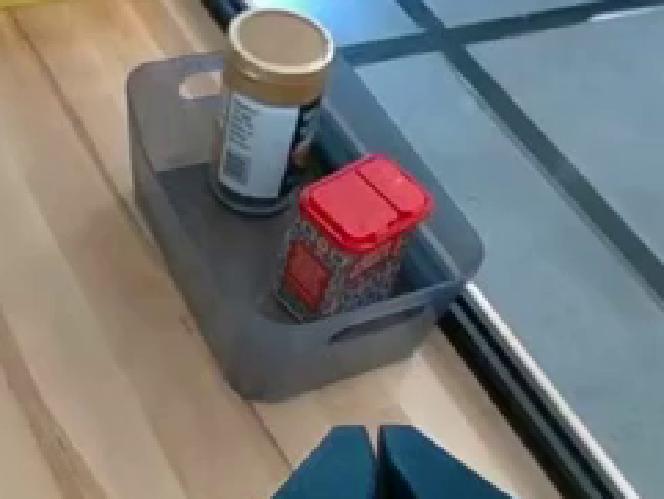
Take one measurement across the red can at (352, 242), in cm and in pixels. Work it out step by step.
Real size ≈ 6.1 cm
Opposite edges: (298, 216), (400, 266)
Size in the image = √((400 − 298)² + (266 − 216)²) = 114 px
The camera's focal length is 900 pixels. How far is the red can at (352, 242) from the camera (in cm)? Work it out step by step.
Distance from the camera = focal length × real size ÷ size in the image = 900 × 6.1 ÷ 114 = 48.2 cm
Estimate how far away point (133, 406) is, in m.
0.468
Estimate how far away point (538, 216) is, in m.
1.917
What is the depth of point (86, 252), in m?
0.521
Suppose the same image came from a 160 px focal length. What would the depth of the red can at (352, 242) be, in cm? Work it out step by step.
Distance from the camera = focal length × real size ÷ size in the image = 160 × 6.1 ÷ 114 = 8.6 cm
